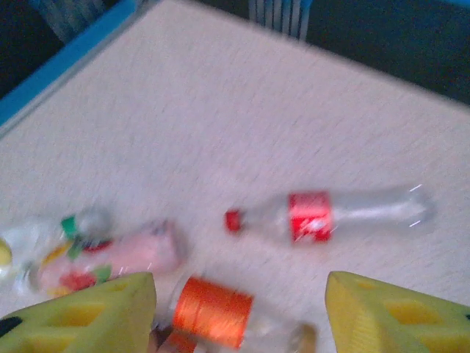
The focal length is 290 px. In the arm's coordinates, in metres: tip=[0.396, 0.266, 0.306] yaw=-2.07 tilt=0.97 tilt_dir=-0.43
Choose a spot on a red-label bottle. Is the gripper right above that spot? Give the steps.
Red-label bottle: at (322, 216)
Spot straight below the gripper: (261, 324)
Gap right in the image ≈ 0.076 m
Gap up in the image ≈ 0.107 m
Image right, in the arm's axes = (cos(yaw), sin(yaw)) = (cos(-2.07), sin(-2.07)) = (-0.479, -0.878)
Image up, in the arm's axes = (-sin(yaw), cos(yaw)) = (0.878, -0.479)
Move = gap right × image right + gap up × image up = 0.076 × (-0.479, -0.878) + 0.107 × (0.878, -0.479) = (0.058, -0.118) m
New position = tip + move = (0.396, 0.266) + (0.058, -0.118) = (0.454, 0.148) m
Length of the move = √(0.058² + (-0.118)²) = 0.131 m
Lined up (within 0.02 m)? 0.131 ≥ 0.02, so no
